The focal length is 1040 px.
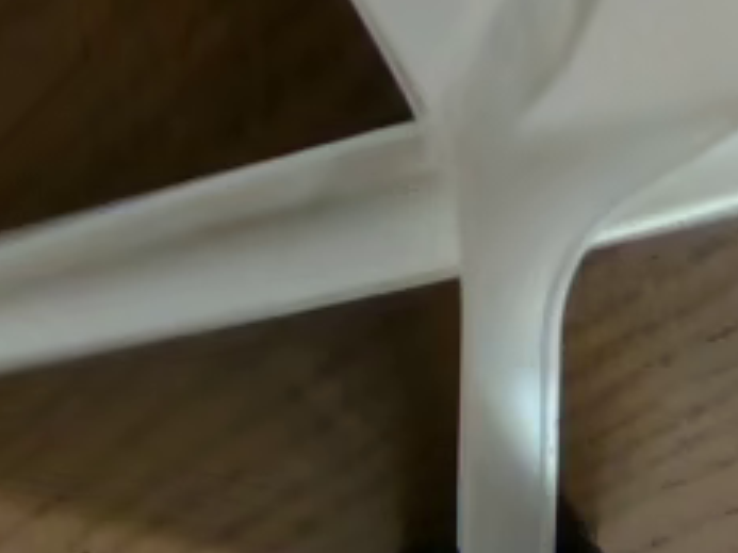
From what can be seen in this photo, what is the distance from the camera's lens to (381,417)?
0.278 feet

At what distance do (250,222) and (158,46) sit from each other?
1.4 cm

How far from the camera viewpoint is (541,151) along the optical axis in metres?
0.068

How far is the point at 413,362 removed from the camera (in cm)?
8.1

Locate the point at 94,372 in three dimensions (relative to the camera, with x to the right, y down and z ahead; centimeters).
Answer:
(-2.1, 0.7, 8.5)

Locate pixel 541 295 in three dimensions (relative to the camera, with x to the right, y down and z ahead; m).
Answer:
(0.013, 0.001, 0.074)

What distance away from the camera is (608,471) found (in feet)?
0.286

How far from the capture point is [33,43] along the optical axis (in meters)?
0.068

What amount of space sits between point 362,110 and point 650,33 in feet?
0.063

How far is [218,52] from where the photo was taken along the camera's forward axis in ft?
0.219

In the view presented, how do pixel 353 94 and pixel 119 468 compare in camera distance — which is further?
pixel 119 468

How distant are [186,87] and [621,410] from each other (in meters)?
0.042

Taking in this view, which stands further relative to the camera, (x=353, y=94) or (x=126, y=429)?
(x=126, y=429)

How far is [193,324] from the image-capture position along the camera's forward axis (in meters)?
0.080

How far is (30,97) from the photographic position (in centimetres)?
7.0

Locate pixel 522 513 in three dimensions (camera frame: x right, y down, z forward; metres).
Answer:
(0.013, 0.019, 0.086)

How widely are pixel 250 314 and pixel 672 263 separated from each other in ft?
0.103

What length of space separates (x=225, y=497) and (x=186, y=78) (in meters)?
0.040

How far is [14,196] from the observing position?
0.075 metres
